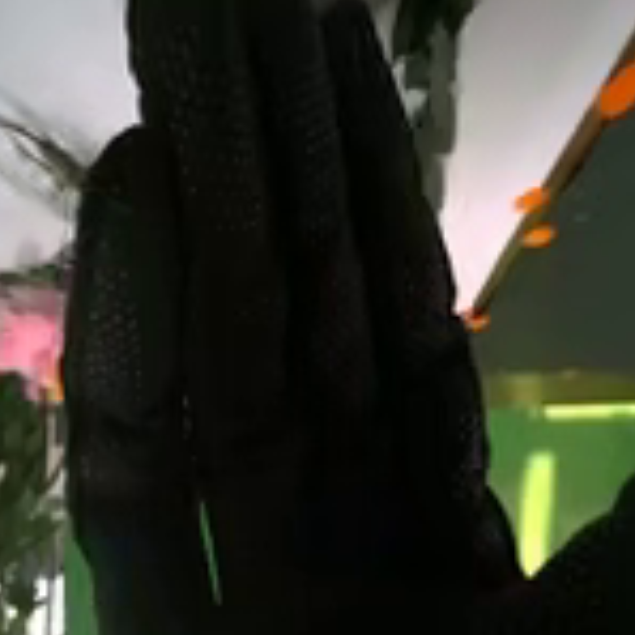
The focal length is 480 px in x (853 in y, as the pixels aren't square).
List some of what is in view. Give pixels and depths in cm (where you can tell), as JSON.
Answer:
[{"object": "dark green stem", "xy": [441, 6]}, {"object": "pink flower", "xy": [14, 343], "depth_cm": 25.5}]

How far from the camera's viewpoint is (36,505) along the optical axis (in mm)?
2643

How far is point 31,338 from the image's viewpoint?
0.258 metres

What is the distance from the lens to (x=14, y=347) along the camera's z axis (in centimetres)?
25.5

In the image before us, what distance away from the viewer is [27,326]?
253 mm

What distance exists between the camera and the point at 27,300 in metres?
0.253

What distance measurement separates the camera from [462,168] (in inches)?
7.14

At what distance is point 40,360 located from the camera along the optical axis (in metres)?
0.267

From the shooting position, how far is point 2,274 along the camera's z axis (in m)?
0.241
